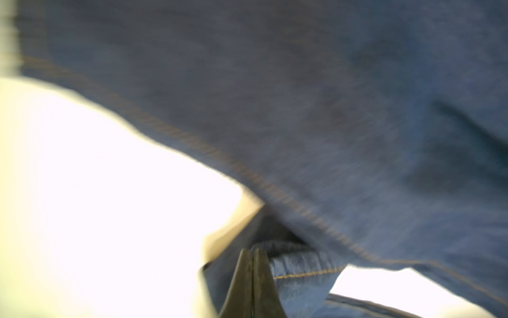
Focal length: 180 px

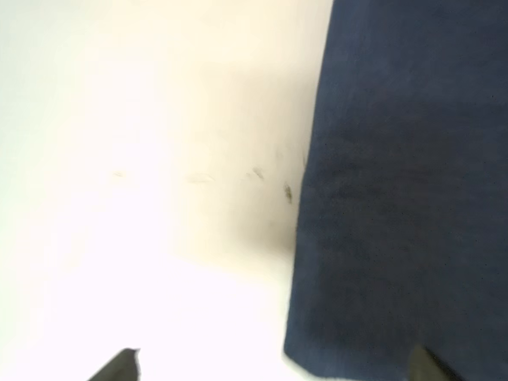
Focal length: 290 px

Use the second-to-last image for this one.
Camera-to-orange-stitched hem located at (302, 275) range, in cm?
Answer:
13.0 cm
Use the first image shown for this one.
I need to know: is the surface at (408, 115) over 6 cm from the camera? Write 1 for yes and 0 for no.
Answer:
1
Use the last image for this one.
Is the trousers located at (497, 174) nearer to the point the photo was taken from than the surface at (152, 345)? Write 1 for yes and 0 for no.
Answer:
1
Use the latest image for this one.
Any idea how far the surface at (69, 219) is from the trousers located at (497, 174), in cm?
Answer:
21.8 cm
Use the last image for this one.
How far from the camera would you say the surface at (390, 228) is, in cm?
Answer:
12.8 cm
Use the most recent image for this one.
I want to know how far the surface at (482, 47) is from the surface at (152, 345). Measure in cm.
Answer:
21.1 cm
